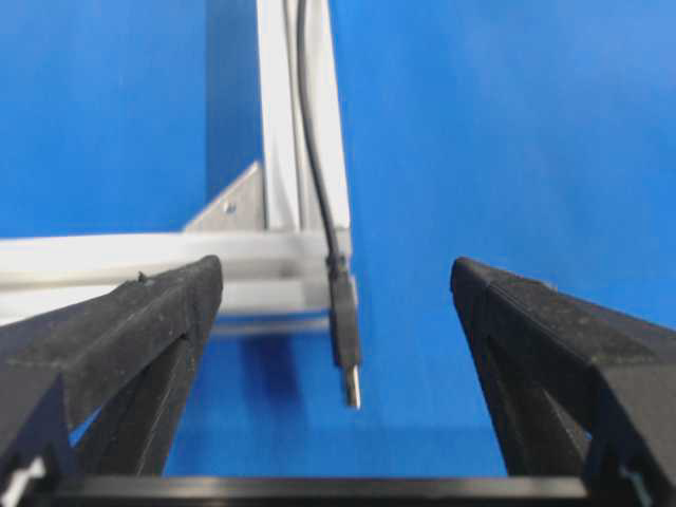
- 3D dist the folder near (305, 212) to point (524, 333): Not in frame.
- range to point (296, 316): 9 inches.
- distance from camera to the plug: 8 inches.
